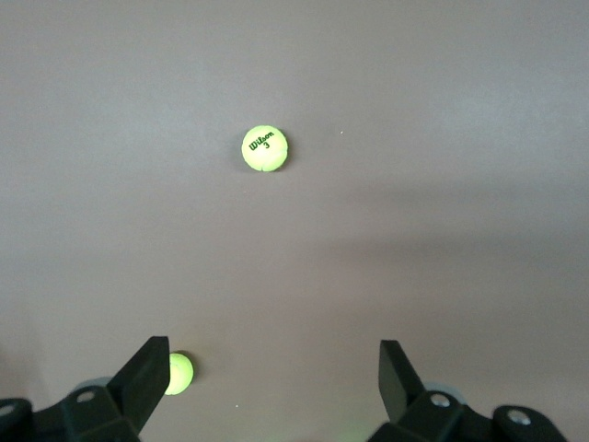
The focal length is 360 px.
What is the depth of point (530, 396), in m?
0.651
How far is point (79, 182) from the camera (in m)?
0.594
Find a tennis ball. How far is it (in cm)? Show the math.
Location: (264, 146)
Endpoints: (242, 148), (287, 148)
Span in the image = 287 - 242 = 45 px
True span ≈ 6.6 cm
Depth = focal length × true span / span in the image = 360 × 6.6 / 45 = 52.8 cm
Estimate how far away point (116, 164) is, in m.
0.587
